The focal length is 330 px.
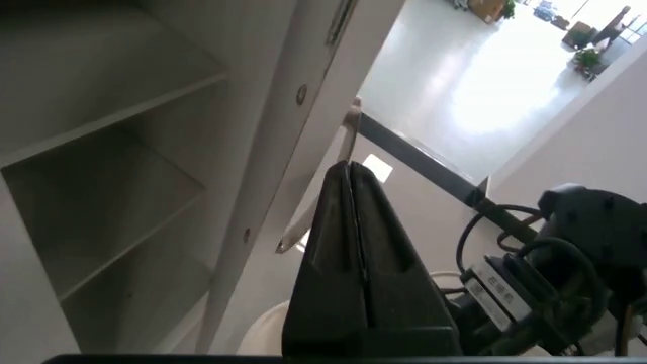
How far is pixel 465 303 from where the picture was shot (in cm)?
24.9

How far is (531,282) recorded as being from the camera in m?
0.195

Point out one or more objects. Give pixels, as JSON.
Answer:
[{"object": "shelves", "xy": [111, 101]}]

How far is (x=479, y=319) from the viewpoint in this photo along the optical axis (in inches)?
9.37

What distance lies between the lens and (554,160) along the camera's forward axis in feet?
3.818

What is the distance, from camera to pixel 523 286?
0.197 metres

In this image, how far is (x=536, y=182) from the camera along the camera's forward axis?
3.911 ft

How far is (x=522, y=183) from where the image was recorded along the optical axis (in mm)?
1233

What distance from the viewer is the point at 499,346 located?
0.222 metres
